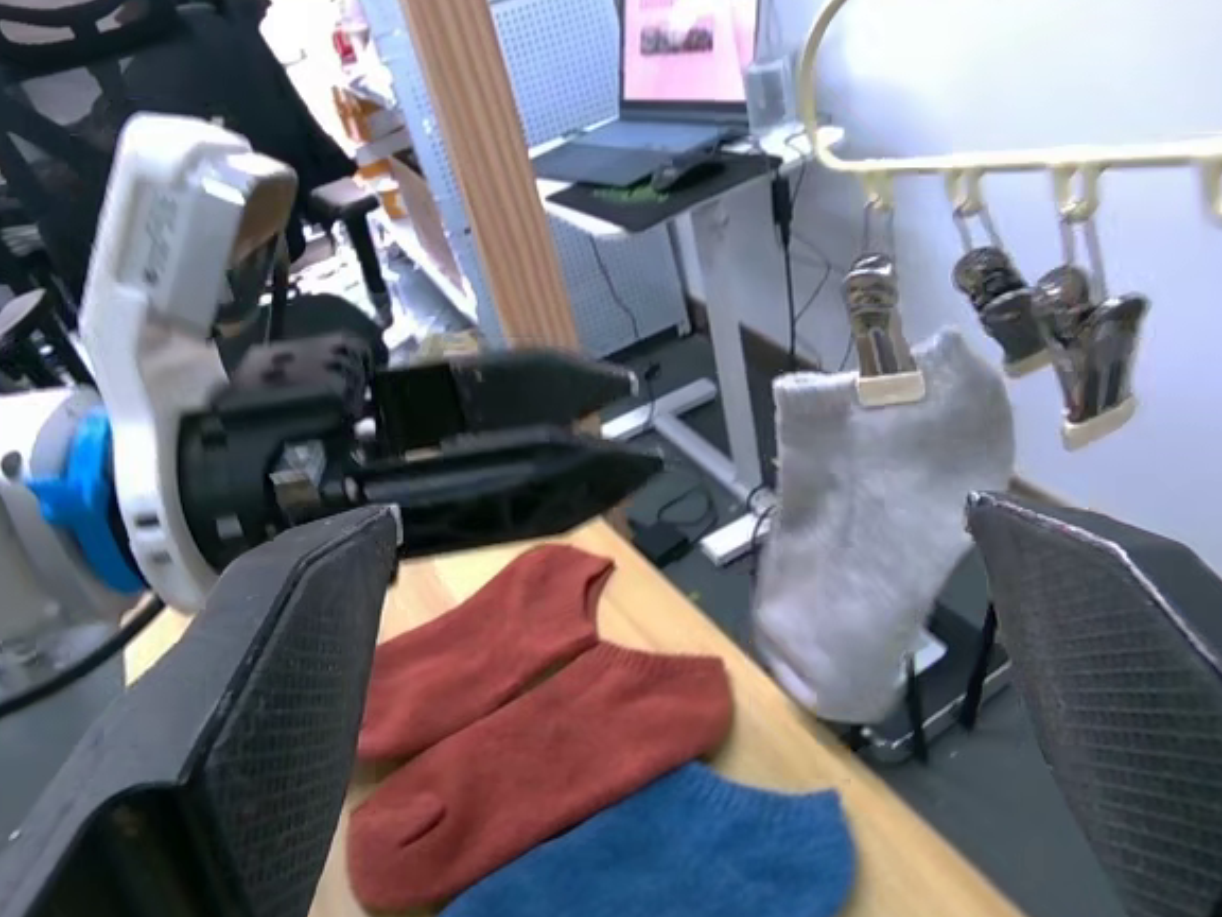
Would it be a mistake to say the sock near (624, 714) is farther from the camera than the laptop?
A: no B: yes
B: yes
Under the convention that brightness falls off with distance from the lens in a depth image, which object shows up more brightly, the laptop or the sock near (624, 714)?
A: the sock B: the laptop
A: the sock
